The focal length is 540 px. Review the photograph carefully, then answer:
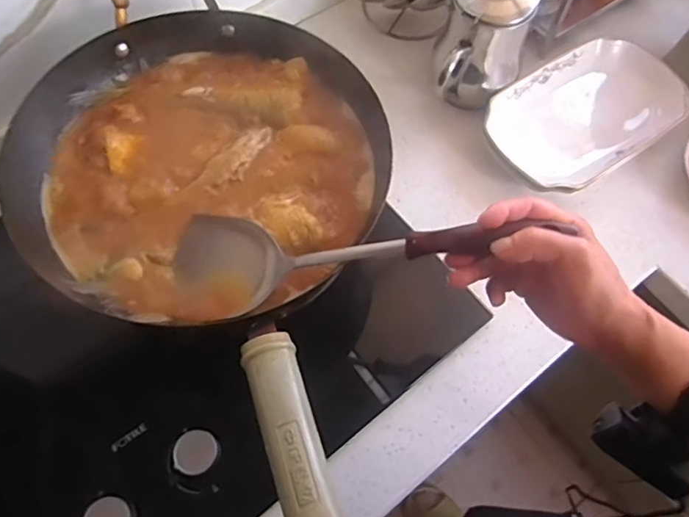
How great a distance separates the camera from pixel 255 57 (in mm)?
583

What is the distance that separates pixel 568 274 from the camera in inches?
13.92

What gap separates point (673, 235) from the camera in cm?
64.2

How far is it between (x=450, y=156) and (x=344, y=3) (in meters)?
0.296

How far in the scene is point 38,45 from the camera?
579 mm

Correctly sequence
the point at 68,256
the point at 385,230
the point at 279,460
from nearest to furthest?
the point at 279,460 < the point at 68,256 < the point at 385,230

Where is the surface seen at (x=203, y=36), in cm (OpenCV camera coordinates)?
(-14.8, -23.6, 57.0)

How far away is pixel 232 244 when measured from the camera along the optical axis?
0.482 meters

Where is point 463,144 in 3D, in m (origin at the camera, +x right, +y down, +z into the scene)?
(0.156, -0.149, 0.688)

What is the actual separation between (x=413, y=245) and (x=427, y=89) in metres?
0.394

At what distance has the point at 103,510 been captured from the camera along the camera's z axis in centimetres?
47.2

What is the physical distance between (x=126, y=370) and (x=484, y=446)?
882 mm

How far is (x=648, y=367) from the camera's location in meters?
0.363

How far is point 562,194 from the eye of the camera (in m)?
0.638

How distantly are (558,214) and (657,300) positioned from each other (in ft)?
1.170

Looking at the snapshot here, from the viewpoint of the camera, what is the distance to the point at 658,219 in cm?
65.2

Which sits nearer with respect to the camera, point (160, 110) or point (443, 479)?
point (160, 110)

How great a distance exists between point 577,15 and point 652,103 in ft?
0.758

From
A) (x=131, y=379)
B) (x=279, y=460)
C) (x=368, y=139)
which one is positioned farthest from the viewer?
(x=131, y=379)

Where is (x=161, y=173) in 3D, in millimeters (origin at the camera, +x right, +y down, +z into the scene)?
(-174, -81, 518)

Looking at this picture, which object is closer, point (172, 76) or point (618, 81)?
point (172, 76)

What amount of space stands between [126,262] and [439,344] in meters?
0.450

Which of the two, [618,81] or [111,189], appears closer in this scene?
[111,189]
